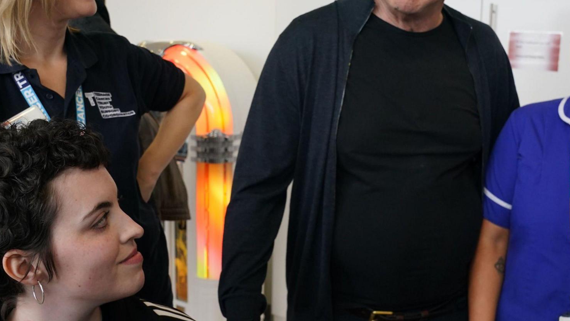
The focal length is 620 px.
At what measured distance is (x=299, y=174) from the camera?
159 centimetres

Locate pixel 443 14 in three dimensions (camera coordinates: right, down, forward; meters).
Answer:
(0.45, -0.41, 1.73)

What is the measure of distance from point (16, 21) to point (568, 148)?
4.49 ft

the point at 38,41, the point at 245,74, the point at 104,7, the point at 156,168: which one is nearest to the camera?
the point at 38,41

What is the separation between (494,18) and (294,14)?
4.05ft

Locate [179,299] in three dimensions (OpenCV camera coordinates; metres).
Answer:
(-0.67, 0.87, 4.03)

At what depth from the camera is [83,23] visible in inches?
89.6

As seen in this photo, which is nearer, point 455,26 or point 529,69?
point 455,26

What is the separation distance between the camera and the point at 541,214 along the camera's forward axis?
5.17 feet

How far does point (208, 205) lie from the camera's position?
3.72 metres

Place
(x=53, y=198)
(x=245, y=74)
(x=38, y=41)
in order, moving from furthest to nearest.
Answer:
(x=245, y=74) → (x=38, y=41) → (x=53, y=198)

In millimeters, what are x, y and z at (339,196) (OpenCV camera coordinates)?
(139, 91, 1584)

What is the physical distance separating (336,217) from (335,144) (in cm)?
19

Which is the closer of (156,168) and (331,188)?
(331,188)

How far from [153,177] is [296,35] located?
61cm

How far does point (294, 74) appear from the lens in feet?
5.08

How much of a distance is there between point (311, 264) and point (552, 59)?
79.4 inches

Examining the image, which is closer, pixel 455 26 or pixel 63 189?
pixel 63 189

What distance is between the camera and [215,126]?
3.58 metres

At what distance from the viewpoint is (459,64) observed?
1657 millimetres

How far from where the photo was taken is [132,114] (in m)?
1.62

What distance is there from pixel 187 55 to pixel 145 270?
2153 mm

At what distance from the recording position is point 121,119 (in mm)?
1573
